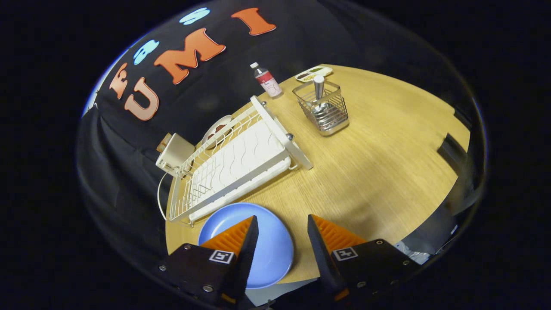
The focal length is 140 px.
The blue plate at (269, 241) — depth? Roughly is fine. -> 19 cm from the camera.
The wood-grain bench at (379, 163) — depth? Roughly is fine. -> 17 cm from the camera.
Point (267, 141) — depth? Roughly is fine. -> 35 cm from the camera.
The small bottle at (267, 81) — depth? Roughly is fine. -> 42 cm from the camera.
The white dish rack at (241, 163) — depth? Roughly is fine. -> 36 cm from the camera.
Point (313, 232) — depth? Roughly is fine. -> 11 cm from the camera.
